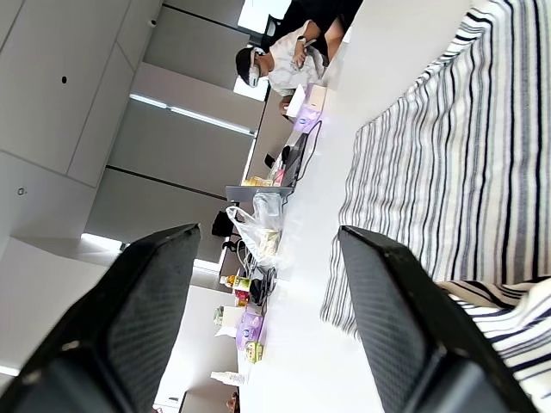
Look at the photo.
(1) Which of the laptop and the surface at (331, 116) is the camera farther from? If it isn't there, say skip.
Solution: The laptop
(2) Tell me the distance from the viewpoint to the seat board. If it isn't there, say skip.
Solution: skip
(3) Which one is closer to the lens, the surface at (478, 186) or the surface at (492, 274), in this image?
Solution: The surface at (492, 274)
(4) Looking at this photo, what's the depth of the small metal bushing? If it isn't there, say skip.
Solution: skip
